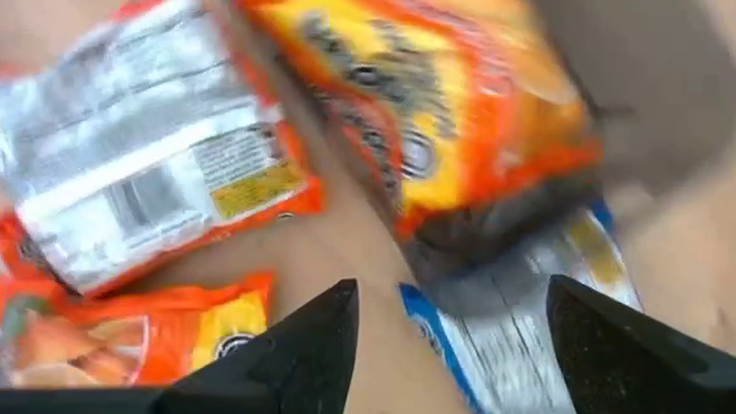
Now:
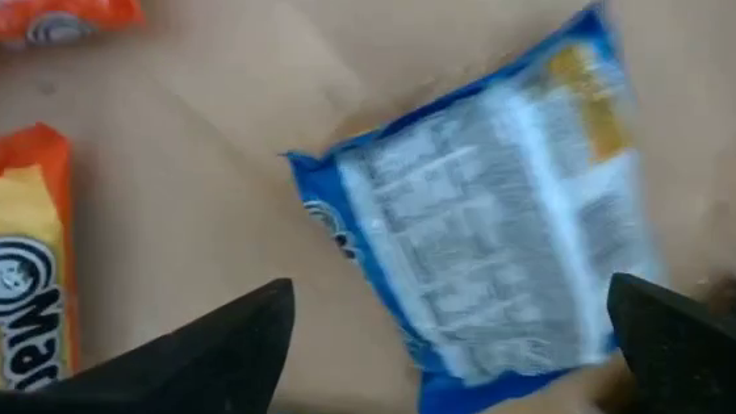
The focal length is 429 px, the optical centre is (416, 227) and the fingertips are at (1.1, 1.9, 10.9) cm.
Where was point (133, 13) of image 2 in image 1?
[319, 207]
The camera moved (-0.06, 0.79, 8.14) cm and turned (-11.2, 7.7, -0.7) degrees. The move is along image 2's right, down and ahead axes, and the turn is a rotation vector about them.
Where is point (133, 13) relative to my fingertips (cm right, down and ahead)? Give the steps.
In image 1: (319, 207)
Lens distortion: small
Corrected for the turn = (319, 207) rotated by (11.2, -7.7, 0.7) degrees = (253, 117)
Parallax in x = 253 − 133 = 120 px
Pixels from centre = 253 − 416 = -163 px
Depth = (focal length × move right − pixels from centre × move ahead) ÷ parallax = (429 × (-0.06) − (-163) × 8.14) ÷ 120 = (-25.74 − (-1326.82)) ÷ 120 = 1301.08 ÷ 120 = 10.8 cm
Right of the camera = (x − centre x) × depth ÷ focal length = (133 − 416) × 10.8 ÷ 429 = -7.1 cm
Down from the camera = (y − centre y) × depth ÷ focal length = (13 − 227) × 10.8 ÷ 429 = -5.4 cm
From the fingertips = (right, down, depth) − fingertips = (-7.1, -5.4, 10.8) − (1.1, 1.9, 10.9) = (-8.2, -7.3, -0.1) cm
Between the fingers? no
